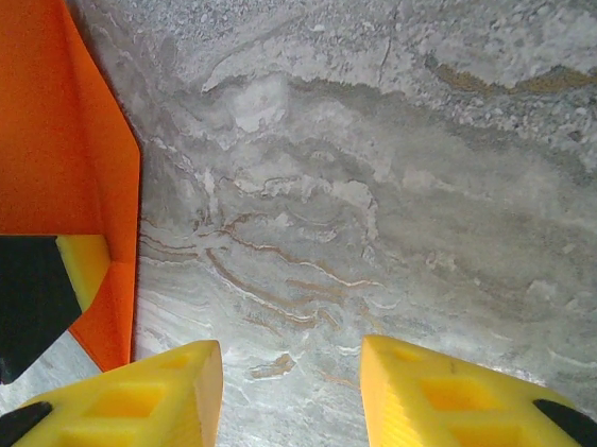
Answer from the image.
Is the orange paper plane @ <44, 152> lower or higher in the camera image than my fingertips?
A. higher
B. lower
A
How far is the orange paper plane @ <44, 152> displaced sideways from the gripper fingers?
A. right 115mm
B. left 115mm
B
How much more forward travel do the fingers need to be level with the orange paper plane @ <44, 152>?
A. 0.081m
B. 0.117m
B
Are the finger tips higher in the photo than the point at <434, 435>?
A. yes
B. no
A
